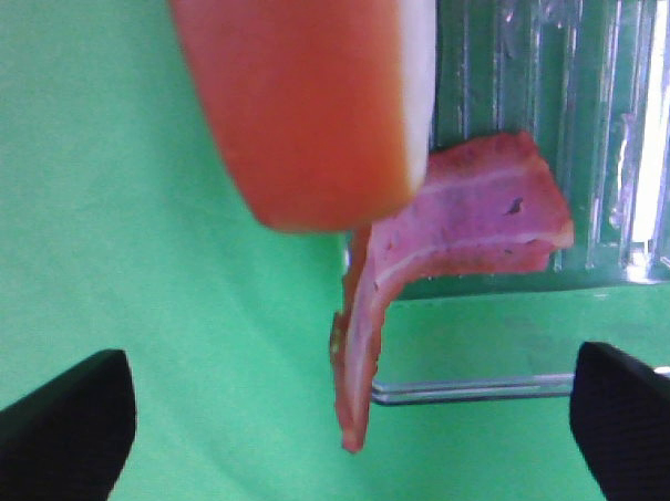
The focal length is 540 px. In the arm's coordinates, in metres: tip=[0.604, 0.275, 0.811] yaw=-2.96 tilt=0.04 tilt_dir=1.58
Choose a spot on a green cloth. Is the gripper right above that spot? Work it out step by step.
Green cloth: at (134, 249)
Where the gripper would land: (351, 382)
Offset right in the picture ≈ -0.076 m
Offset up in the picture ≈ -0.003 m
Picture right, in the arm's axes = (cos(yaw), sin(yaw)) = (cos(-2.96), sin(-2.96)) = (-0.984, -0.181)
Picture up, in the arm's axes = (-sin(yaw), cos(yaw)) = (0.181, -0.984)
Move = offset right × picture right + offset up × picture up = -0.076 × (-0.984, -0.181) + (-0.003) × (0.181, -0.984) = (0.074, 0.017) m
Goal = tip + move = (0.604, 0.275) + (0.074, 0.017) = (0.678, 0.292) m
Length of the move = √(0.074² + 0.017²) = 0.076 m
Lined up (within 0.02 m)? 0.076 ≥ 0.02, so no
